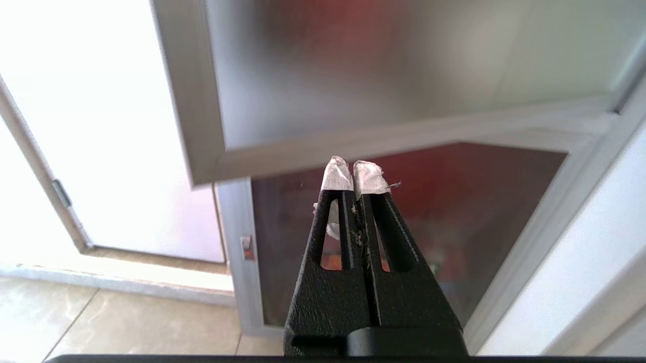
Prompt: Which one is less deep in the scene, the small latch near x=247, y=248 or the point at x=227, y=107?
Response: point at x=227, y=107

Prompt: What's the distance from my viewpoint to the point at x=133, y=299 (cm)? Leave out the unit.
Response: 124.9

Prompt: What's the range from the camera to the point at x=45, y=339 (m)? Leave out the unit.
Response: 1.120

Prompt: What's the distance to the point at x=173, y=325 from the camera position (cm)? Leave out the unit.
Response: 118.0

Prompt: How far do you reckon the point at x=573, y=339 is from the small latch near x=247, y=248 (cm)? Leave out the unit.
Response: 68.5

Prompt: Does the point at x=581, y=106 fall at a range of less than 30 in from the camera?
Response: Yes

